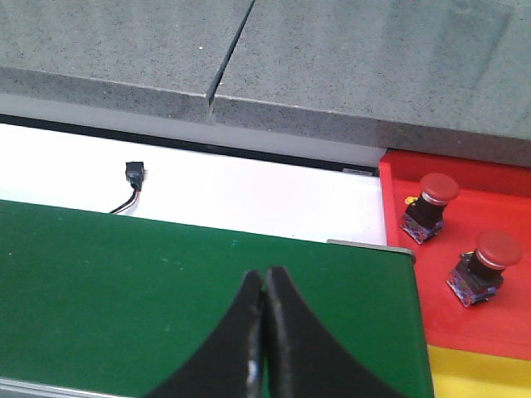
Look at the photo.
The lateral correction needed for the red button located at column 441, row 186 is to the right.
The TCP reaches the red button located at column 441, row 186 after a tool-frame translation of 7.0 inches to the right, 2.9 inches down and 11.7 inches forward.
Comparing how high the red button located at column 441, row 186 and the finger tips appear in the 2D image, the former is higher.
